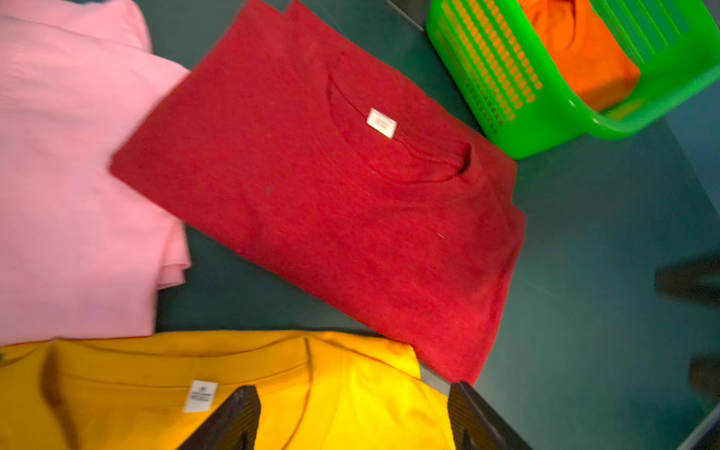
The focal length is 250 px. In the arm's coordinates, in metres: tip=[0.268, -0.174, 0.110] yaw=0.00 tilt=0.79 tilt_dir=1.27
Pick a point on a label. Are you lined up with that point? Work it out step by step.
Label: pixel (381, 122)
Where the gripper would land if lowered straight down: (322, 345)
Error right in the picture ≈ 0.049 m
Error up in the picture ≈ 0.177 m
Picture right, in the arm's axes = (cos(yaw), sin(yaw)) = (cos(0.00), sin(0.00)) = (1.000, 0.000)
Picture up, in the arm's axes = (-sin(yaw), cos(yaw)) = (0.000, 1.000)
Move = error right * picture right + error up * picture up = 0.049 * (1.000, 0.000) + 0.177 * (0.000, 1.000) = (0.049, 0.177) m
Goal = tip + move = (0.268, -0.174) + (0.049, 0.177) = (0.317, 0.003) m
Distance to move = sqrt(0.049^2 + 0.177^2) = 0.184 m
Lined up (within 0.02 m)? 0.184 >= 0.02, so no
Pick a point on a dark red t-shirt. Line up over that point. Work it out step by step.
Dark red t-shirt: pixel (388, 224)
Where the gripper would land if lowered straight down: (322, 345)
Error right in the picture ≈ 0.053 m
Error up in the picture ≈ 0.086 m
Picture right, in the arm's axes = (cos(yaw), sin(yaw)) = (cos(0.00), sin(0.00)) = (1.000, 0.000)
Picture up, in the arm's axes = (-sin(yaw), cos(yaw)) = (0.000, 1.000)
Move = error right * picture right + error up * picture up = 0.053 * (1.000, 0.000) + 0.086 * (0.000, 1.000) = (0.053, 0.086) m
Goal = tip + move = (0.268, -0.174) + (0.053, 0.086) = (0.321, -0.088) m
Distance to move = sqrt(0.053^2 + 0.086^2) = 0.101 m
Lined up already (within 0.02 m)? 0.101 >= 0.02, so no
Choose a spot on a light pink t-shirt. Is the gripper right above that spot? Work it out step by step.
Light pink t-shirt: pixel (93, 247)
Where the gripper would land if lowered straight down: (322, 345)
Error right in the picture ≈ -0.137 m
Error up in the picture ≈ 0.056 m
Picture right, in the arm's axes = (cos(yaw), sin(yaw)) = (cos(0.00), sin(0.00)) = (1.000, 0.000)
Picture up, in the arm's axes = (-sin(yaw), cos(yaw)) = (0.000, 1.000)
Move = error right * picture right + error up * picture up = -0.137 * (1.000, 0.000) + 0.056 * (0.000, 1.000) = (-0.137, 0.056) m
Goal = tip + move = (0.268, -0.174) + (-0.137, 0.056) = (0.131, -0.118) m
Distance to move = sqrt((-0.137)^2 + 0.056^2) = 0.148 m
Lined up (within 0.02 m)? 0.148 >= 0.02, so no
